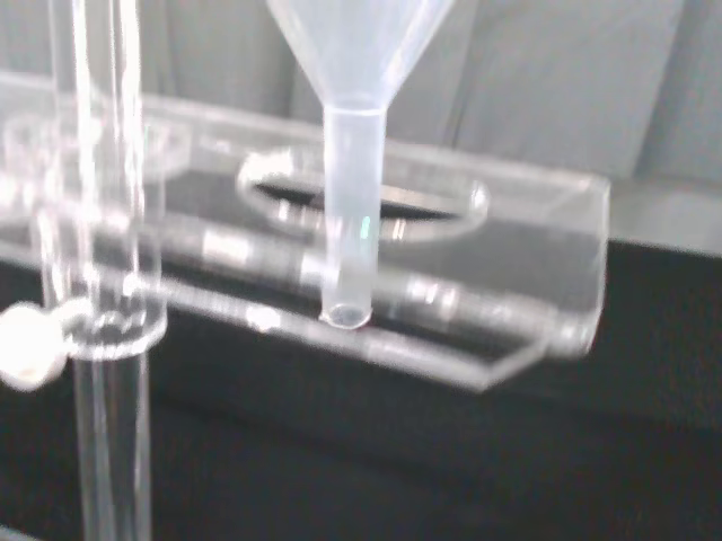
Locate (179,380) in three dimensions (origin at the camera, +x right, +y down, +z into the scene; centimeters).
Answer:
(-10.4, 6.1, 39.0)

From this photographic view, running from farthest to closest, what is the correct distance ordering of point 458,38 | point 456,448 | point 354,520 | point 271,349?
point 458,38
point 271,349
point 456,448
point 354,520

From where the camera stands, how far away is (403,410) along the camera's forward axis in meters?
0.387

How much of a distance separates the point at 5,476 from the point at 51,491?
2.5 centimetres

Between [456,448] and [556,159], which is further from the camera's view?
[556,159]

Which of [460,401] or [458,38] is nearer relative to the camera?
[460,401]

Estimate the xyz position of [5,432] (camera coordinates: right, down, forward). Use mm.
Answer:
(-174, 78, 338)

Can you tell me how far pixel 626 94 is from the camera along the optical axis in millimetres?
893

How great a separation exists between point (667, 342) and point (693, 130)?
1.743ft

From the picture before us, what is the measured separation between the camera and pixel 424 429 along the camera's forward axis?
1.224ft

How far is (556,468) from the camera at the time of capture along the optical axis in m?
0.357

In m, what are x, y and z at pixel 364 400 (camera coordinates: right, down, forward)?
(0.000, 0.073, 0.390)

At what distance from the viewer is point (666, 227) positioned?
1004 millimetres

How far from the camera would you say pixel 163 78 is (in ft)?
3.121

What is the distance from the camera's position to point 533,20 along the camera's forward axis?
0.858 metres

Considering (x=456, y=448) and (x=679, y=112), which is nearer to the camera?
(x=456, y=448)

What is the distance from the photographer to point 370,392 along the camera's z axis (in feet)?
1.304

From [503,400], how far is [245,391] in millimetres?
150

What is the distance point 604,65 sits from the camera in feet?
2.880

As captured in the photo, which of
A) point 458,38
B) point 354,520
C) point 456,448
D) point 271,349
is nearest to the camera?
point 354,520

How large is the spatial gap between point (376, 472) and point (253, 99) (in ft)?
2.337

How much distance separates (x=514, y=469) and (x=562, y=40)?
0.668m

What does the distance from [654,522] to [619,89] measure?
69.0 centimetres
